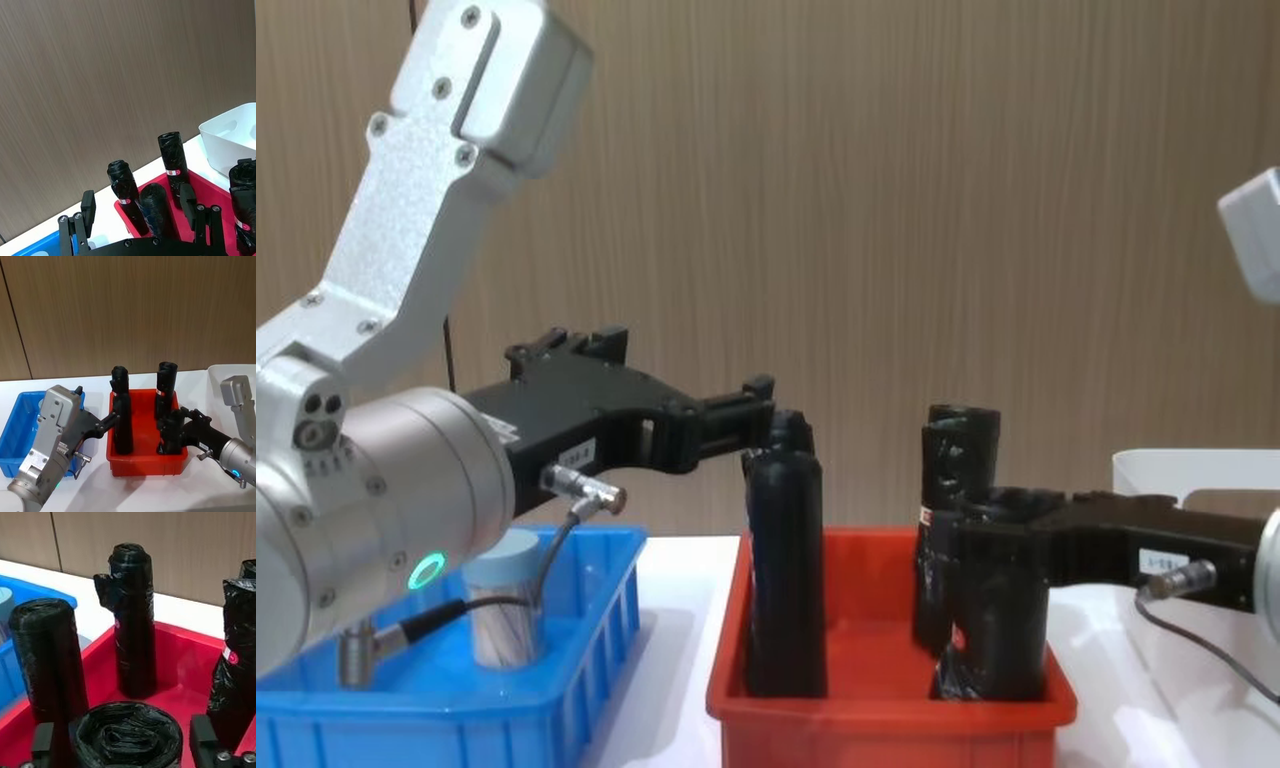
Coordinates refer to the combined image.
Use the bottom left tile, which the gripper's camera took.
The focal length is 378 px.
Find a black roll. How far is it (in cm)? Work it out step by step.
Pixel: (126, 752)
Endpoints: (76, 757), (180, 754)
Size in the image = √((180 - 76)² + (757 - 754)²) = 104 px
Real size ≈ 4.3 cm
Depth = focal length · real size / size in the image = 378 · 4.3 / 104 = 15.6 cm
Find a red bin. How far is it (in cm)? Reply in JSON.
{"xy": [191, 681], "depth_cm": 39.6}
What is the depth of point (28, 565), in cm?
74.0
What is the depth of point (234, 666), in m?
0.304
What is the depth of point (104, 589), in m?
0.346
